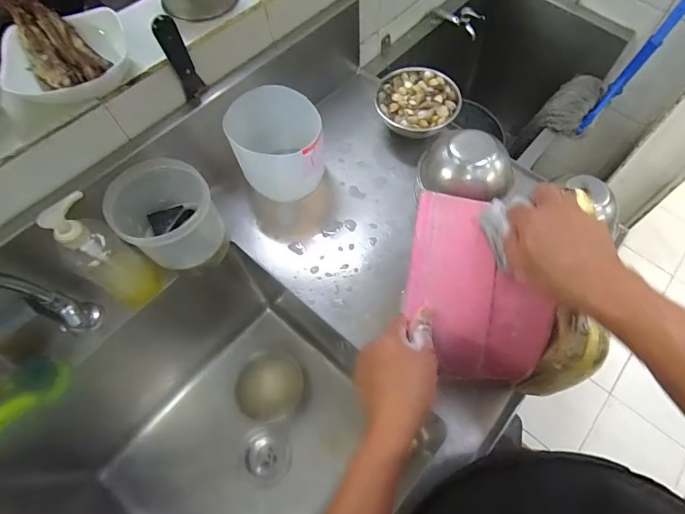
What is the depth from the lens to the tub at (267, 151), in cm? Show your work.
Opposite edges: (272, 85), (273, 201)
Actual span across the view ≈ 21.2 cm
Span in the image = √((273 - 272)² + (201 - 85)²) = 116 px
Focal length ≈ 410 px
Distance from the camera = focal length · actual span / span in the image = 410 · 21.2 / 116 = 74.9 cm
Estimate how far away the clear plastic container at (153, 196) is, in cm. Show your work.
Opposite edges: (103, 215), (221, 215)
Actual span across the view ≈ 18.9 cm
Span in the image = 221 - 103 = 118 px
Distance from the camera = focal length · actual span / span in the image = 410 · 18.9 / 118 = 65.7 cm
